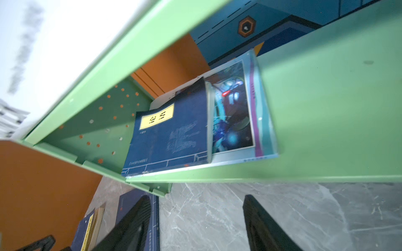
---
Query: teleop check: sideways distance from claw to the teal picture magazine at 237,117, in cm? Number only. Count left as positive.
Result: -5.7
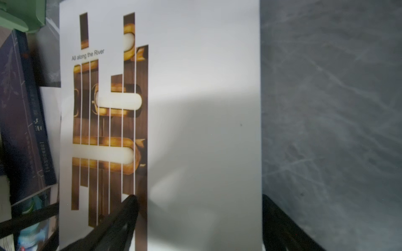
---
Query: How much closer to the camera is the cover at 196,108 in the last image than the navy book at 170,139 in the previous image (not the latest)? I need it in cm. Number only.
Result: 14.4
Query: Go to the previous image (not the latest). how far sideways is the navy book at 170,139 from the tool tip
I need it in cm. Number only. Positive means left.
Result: 4.1
